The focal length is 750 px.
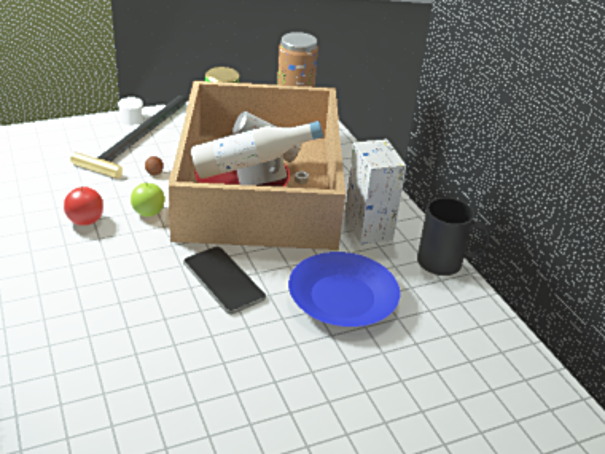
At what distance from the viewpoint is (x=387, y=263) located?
1311 mm

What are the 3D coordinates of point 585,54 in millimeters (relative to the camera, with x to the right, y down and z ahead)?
(539, -328, 1431)

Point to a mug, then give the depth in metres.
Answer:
(448, 238), 1.246 metres

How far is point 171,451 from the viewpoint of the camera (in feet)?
3.184

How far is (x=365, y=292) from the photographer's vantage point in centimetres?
124.0

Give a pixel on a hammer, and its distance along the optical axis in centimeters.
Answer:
(124,142), 153.4 centimeters

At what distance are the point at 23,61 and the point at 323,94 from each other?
1.539m

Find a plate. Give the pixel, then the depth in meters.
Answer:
[344,289], 1.243 meters

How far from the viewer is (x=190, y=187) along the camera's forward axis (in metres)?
1.248

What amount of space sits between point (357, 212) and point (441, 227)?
0.555 feet

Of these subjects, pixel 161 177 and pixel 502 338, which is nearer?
pixel 502 338

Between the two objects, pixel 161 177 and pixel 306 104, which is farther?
pixel 306 104

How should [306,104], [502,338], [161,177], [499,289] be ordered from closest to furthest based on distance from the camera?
[502,338] < [161,177] < [306,104] < [499,289]

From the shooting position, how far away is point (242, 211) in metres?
1.279

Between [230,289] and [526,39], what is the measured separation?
84.9 cm

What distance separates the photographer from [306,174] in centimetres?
149.3

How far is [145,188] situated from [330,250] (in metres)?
0.351

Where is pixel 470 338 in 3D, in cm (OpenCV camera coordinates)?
(26.2, 17.4, 117.6)

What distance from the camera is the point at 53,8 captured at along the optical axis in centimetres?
258.5

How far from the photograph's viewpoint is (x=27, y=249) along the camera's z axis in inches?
50.17

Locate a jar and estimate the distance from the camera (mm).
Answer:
[298,59], 1681 mm
